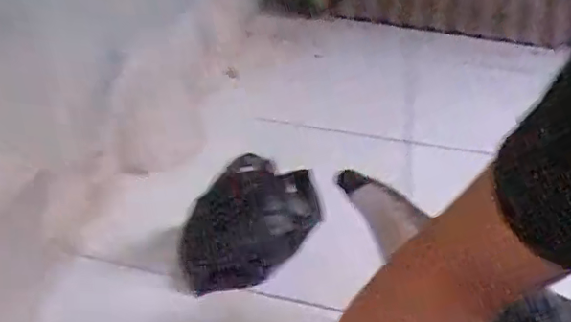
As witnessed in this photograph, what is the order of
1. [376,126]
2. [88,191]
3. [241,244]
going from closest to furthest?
[241,244] < [88,191] < [376,126]

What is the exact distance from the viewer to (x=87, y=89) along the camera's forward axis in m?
0.83

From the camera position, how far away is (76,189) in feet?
3.18

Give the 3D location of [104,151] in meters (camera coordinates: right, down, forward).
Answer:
(-0.313, -0.016, 0.946)

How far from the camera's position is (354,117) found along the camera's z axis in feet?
3.95

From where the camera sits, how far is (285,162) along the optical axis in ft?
4.25

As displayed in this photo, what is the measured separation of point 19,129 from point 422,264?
0.73 m

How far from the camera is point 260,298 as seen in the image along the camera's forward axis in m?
0.76

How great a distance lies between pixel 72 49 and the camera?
0.75 meters

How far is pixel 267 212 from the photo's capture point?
0.73m

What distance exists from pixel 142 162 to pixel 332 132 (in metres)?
0.43

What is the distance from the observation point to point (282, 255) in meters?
0.77

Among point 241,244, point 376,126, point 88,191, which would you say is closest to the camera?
point 241,244

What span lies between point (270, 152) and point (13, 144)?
0.56m

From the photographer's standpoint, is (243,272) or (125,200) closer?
(243,272)

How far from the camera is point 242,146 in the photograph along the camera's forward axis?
1.20 m

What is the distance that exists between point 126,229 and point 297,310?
0.47 metres

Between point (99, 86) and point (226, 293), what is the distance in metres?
0.37

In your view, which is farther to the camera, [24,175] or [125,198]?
[125,198]

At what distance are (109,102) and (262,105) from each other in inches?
13.58

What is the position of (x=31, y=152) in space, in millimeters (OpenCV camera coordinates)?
(-423, -14, 908)

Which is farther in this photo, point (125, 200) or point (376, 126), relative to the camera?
point (376, 126)

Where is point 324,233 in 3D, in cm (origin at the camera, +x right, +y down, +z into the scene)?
(5.5, 10.2, 76.9)
